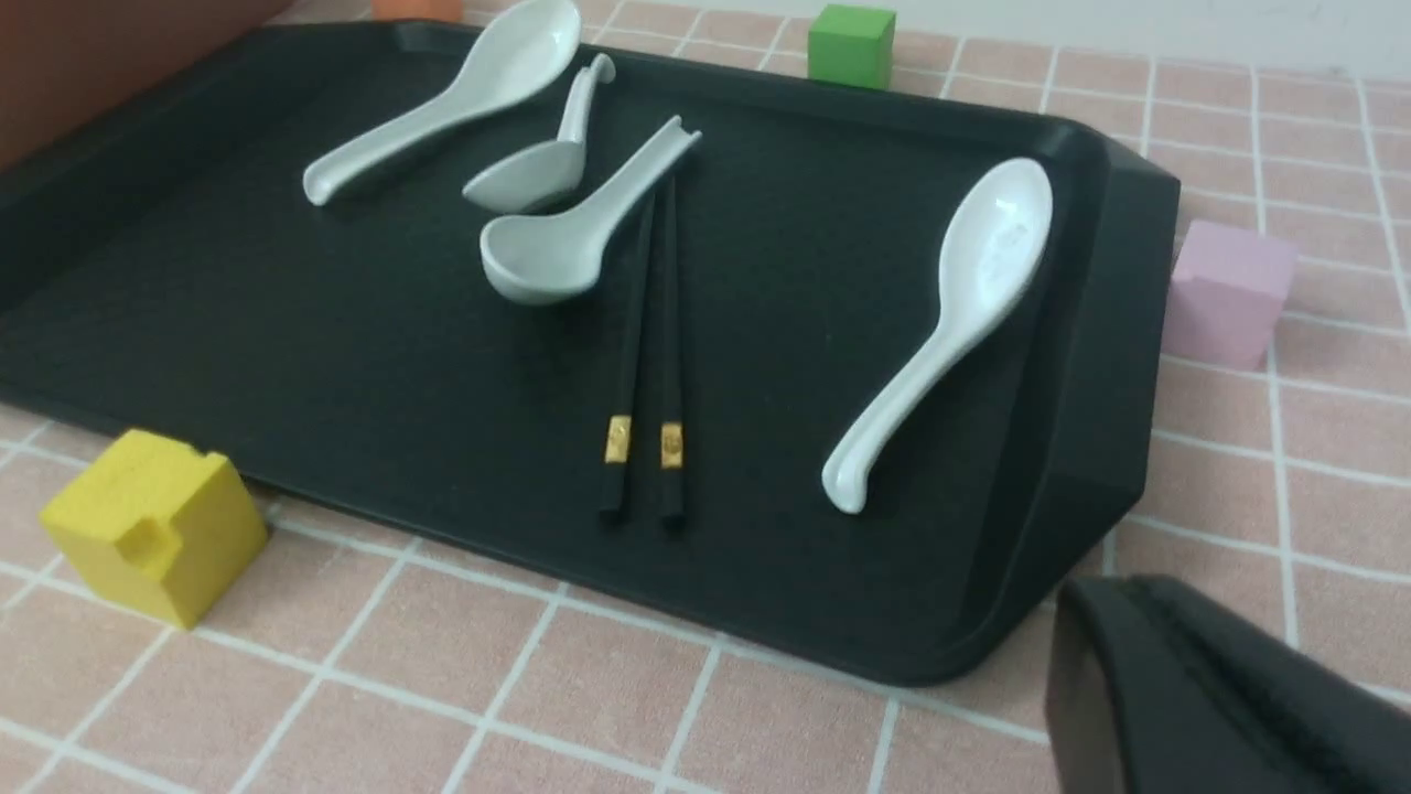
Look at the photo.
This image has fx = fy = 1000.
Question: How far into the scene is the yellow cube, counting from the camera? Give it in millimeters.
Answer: 268 mm

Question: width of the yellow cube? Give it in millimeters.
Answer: 54 mm

